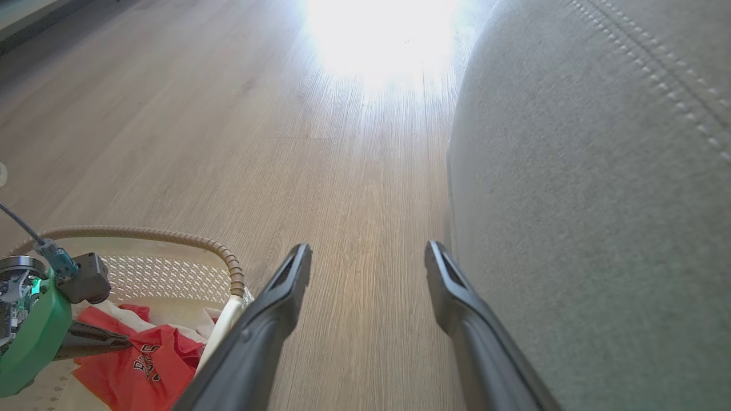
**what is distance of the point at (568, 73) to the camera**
0.144 m

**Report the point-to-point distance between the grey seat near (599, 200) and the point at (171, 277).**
0.390 m

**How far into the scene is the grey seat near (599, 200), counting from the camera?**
0.109 m

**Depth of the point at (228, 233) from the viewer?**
0.481 m

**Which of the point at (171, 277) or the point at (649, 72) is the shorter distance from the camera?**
The point at (649, 72)

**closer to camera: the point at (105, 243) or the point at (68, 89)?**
The point at (105, 243)

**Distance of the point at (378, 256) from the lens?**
0.441 m

